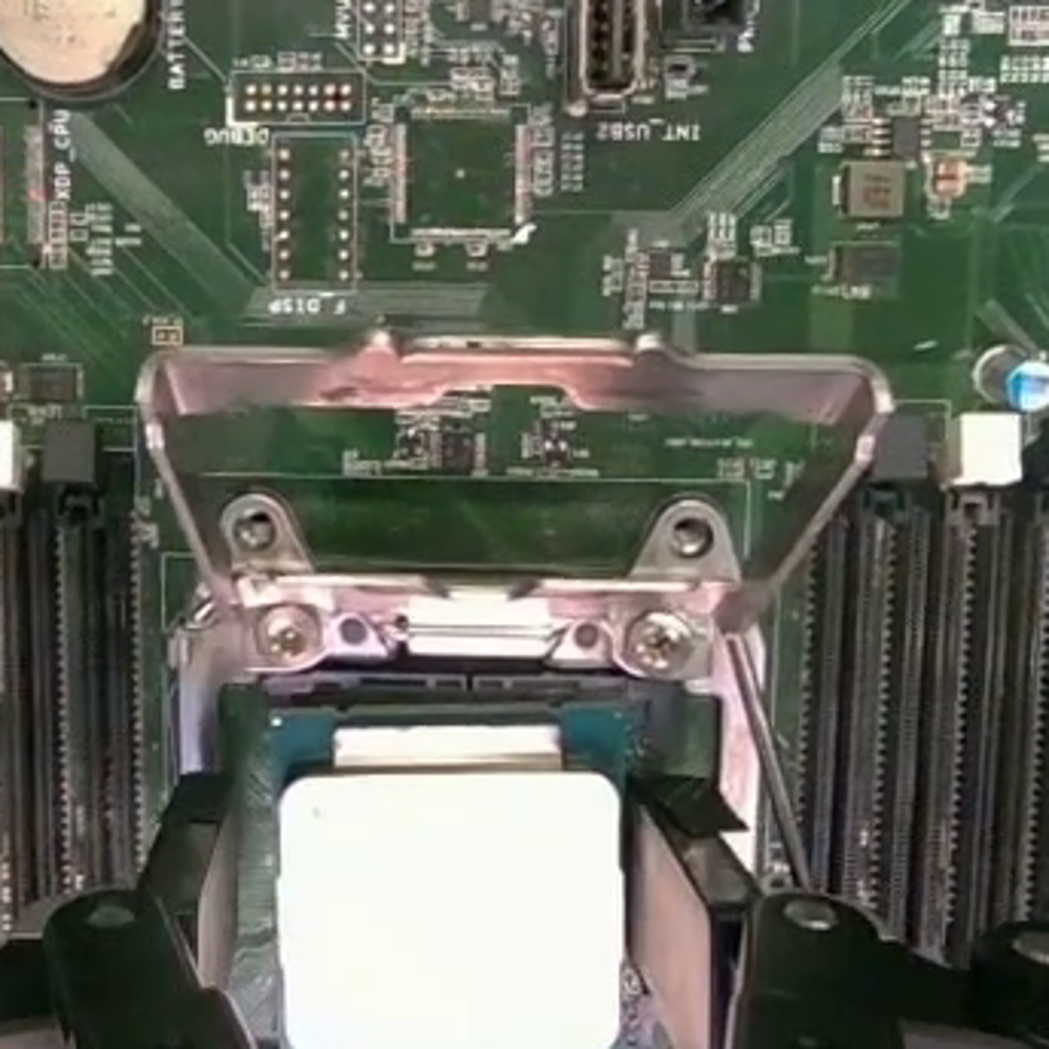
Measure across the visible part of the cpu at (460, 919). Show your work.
True size ≈ 4.3 cm
Endpoints: (279, 919), (623, 919)
Size in the image = 623 − 279 = 344 px
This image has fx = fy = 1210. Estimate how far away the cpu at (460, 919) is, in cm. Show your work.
Depth = focal length × true size ÷ size in the image = 1210 × 4.3 ÷ 344 = 15.1 cm
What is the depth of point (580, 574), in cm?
15.8
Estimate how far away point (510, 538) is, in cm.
15.8
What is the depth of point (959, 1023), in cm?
9.0
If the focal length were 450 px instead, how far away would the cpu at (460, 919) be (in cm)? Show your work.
Depth = focal length × true size ÷ size in the image = 450 × 4.3 ÷ 344 = 5.6 cm
